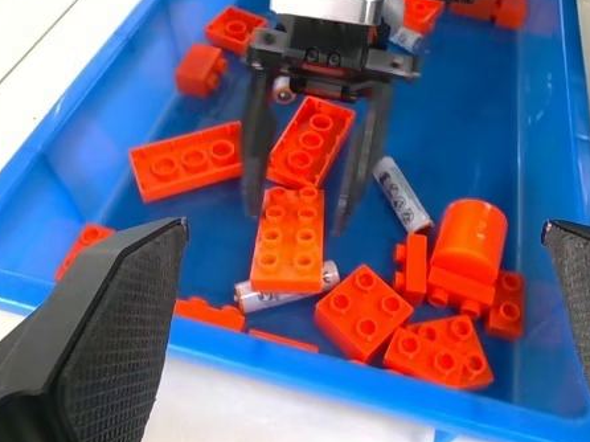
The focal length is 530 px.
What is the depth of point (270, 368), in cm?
16.2
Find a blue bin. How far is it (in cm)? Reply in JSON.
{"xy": [531, 209], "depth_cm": 25.2}
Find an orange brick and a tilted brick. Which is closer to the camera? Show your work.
Orange brick: pixel (290, 238), depth ≈ 22.9 cm
Tilted brick: pixel (312, 139), depth ≈ 27.6 cm
Depths: 22.9 < 27.6
Closer: orange brick
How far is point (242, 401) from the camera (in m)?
0.208
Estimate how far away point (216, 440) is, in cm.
20.0
